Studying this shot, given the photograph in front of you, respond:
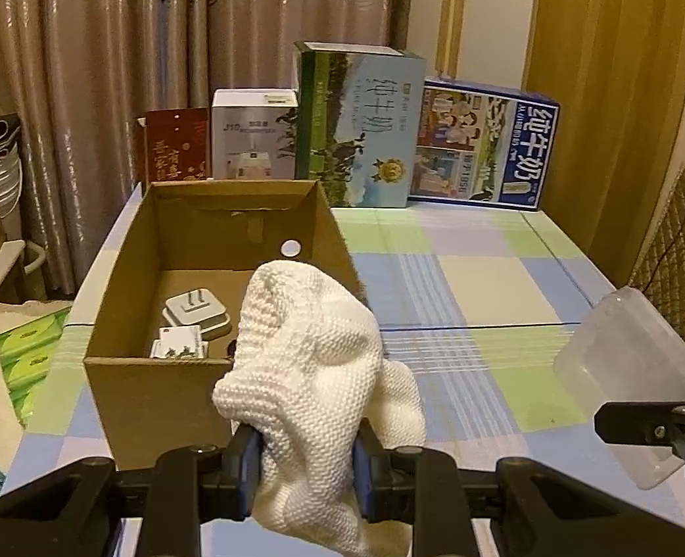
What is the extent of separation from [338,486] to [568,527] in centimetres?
7.2

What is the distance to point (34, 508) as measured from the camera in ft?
0.224

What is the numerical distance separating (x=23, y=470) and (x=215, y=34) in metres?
1.498

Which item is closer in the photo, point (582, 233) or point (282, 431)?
point (282, 431)

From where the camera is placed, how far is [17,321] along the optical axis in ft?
2.880

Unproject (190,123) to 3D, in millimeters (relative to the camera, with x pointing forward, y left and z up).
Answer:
(722, 236, 248)

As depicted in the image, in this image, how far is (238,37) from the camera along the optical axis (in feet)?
4.816

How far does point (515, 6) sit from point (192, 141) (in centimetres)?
71.2

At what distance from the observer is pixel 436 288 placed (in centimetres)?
66.4

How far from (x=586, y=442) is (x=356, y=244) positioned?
17.31 inches

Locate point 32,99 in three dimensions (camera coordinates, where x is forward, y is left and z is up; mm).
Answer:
(1346, 1037, 631)

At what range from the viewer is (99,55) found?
1.411m

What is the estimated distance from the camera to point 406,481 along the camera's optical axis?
98mm

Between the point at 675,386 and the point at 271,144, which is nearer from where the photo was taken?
the point at 675,386

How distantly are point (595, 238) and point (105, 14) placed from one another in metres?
1.638

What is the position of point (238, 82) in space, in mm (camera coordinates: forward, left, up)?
(1547, 341, 670)

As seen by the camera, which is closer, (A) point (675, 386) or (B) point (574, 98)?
(A) point (675, 386)

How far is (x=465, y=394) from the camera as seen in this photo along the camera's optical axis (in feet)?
1.624

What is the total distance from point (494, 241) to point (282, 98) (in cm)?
41.9

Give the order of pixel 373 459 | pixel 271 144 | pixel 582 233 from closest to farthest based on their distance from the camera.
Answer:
1. pixel 373 459
2. pixel 271 144
3. pixel 582 233

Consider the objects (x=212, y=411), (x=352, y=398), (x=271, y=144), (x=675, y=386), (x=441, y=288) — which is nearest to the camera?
(x=352, y=398)

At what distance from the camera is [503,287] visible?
684 millimetres

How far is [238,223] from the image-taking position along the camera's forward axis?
23.97 inches
